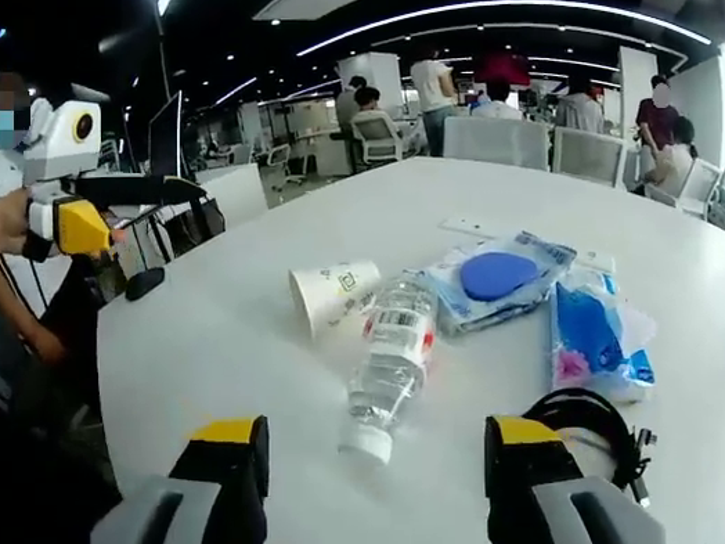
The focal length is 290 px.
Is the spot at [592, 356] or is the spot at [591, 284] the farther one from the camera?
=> spot at [591, 284]
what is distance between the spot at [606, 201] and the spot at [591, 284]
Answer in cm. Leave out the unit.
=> 59.5
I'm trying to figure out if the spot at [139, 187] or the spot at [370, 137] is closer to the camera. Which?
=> spot at [139, 187]
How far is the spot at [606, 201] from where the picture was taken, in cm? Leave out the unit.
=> 56.3
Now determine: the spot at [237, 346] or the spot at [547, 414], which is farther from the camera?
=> spot at [237, 346]
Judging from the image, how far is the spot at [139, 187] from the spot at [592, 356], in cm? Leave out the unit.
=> 43.2
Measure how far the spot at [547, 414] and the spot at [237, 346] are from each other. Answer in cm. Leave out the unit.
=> 31.2
